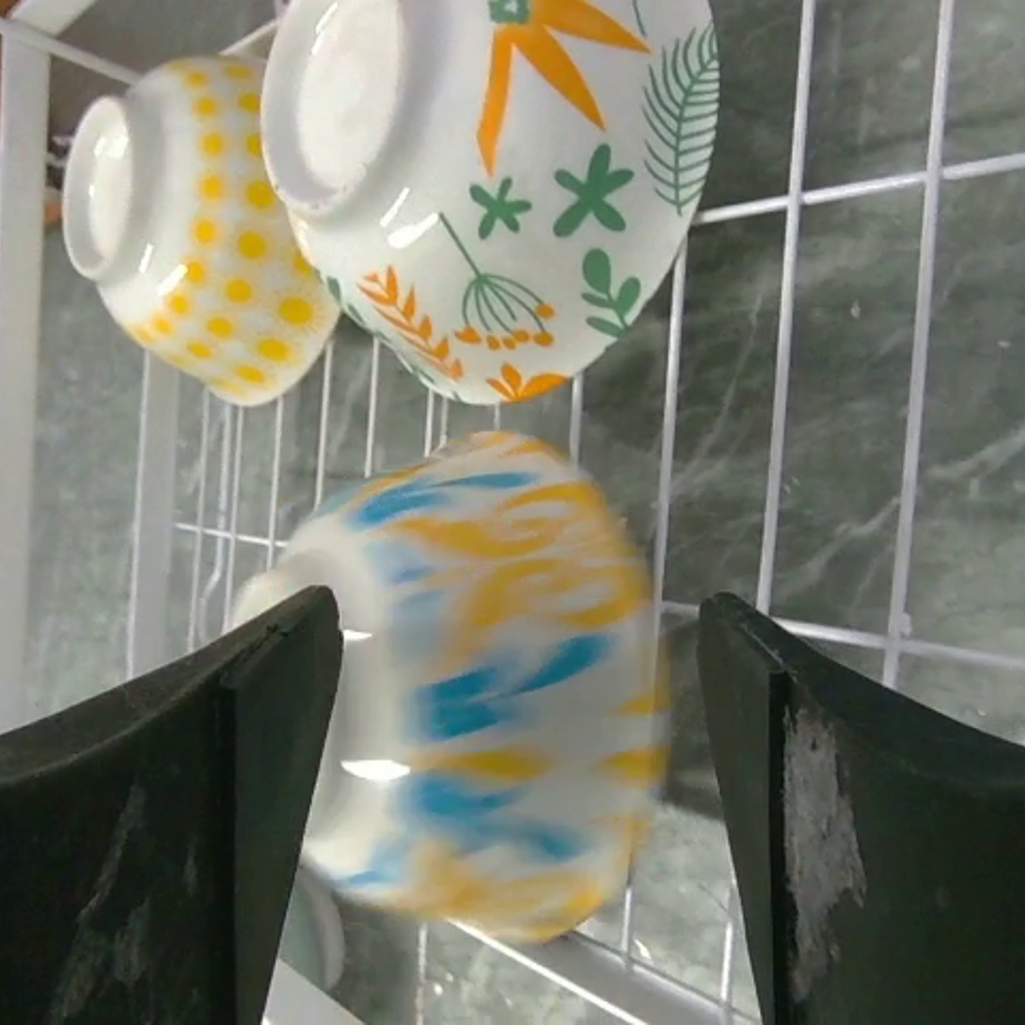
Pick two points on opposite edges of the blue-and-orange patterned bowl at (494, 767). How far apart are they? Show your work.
Real span ≈ 10.2 cm
Edge pixels: (404, 470), (541, 941)
Span in pixels = √((541 - 404)² + (941 - 470)²) = 491 px
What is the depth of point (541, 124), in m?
0.161
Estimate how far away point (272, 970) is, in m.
0.112
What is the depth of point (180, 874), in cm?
8.5
